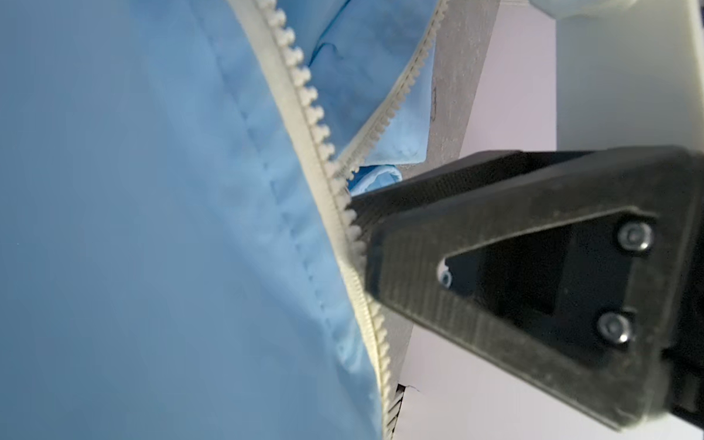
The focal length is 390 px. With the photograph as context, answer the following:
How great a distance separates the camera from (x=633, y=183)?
0.08 meters

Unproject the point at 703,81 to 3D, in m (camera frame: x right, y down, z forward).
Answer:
(0.079, -0.029, 0.089)

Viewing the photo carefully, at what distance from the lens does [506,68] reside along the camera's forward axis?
720 mm

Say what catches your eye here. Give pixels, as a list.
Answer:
- jacket (36, 270)

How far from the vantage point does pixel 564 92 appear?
0.12 m

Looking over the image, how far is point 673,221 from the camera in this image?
7.6cm

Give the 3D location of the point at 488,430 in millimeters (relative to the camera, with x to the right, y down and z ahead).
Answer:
(241, 346, 663)

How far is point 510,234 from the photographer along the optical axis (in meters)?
0.09

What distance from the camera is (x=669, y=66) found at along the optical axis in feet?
0.31

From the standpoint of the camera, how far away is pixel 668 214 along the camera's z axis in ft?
0.25

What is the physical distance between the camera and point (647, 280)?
7.9 centimetres
